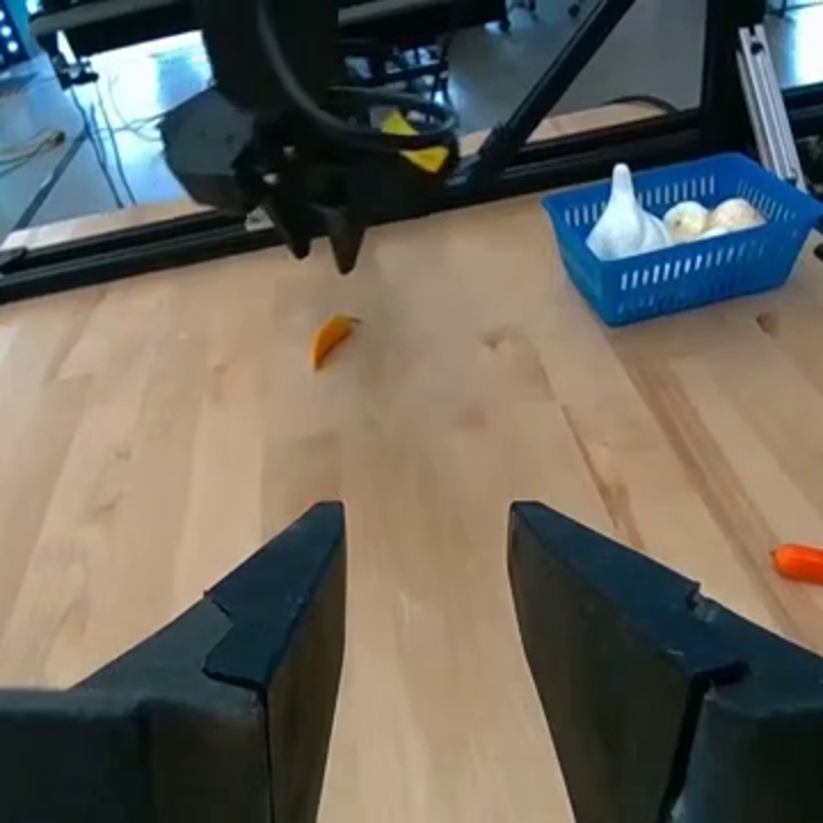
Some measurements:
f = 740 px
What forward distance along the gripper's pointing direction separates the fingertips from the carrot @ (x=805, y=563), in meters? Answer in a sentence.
The approach-axis offset between the TCP and the carrot @ (x=805, y=563) is 0.189 m.
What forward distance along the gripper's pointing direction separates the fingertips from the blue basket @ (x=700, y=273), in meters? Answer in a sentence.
The approach-axis offset between the TCP and the blue basket @ (x=700, y=273) is 0.385 m.
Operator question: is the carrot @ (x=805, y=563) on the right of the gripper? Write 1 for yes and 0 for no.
1
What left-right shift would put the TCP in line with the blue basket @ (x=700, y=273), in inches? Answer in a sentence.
The off-center distance of the blue basket @ (x=700, y=273) from the gripper centerline is 8.1 in to the right.
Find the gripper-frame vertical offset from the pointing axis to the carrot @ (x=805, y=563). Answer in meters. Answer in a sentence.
For the arm to point straight at the carrot @ (x=805, y=563), its up/down shift in the gripper frame is 0.116 m down.
